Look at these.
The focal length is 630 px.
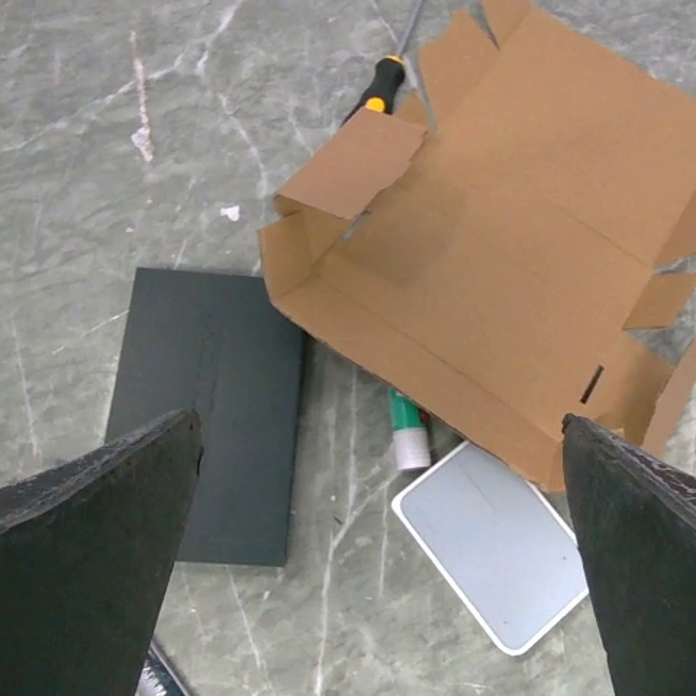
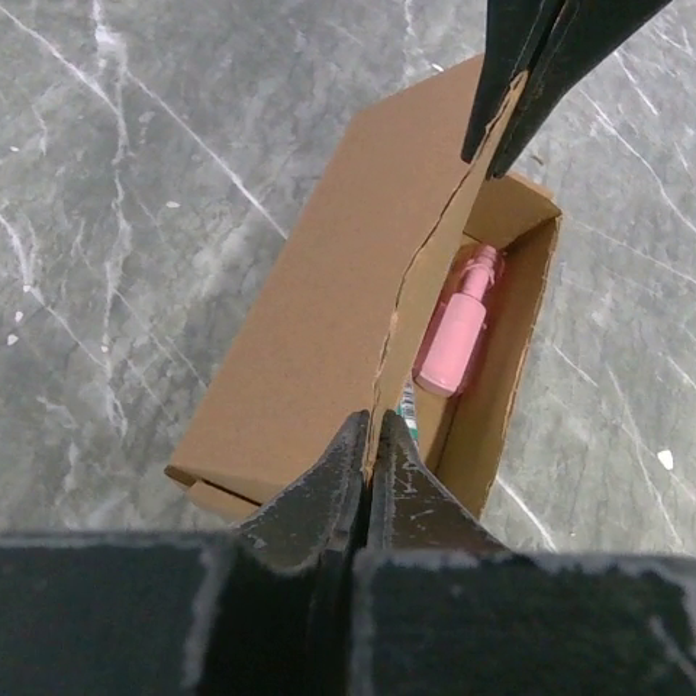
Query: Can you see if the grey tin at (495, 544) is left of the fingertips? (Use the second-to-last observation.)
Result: No
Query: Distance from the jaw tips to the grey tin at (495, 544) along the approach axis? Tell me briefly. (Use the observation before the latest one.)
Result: Around 2.0 inches forward.
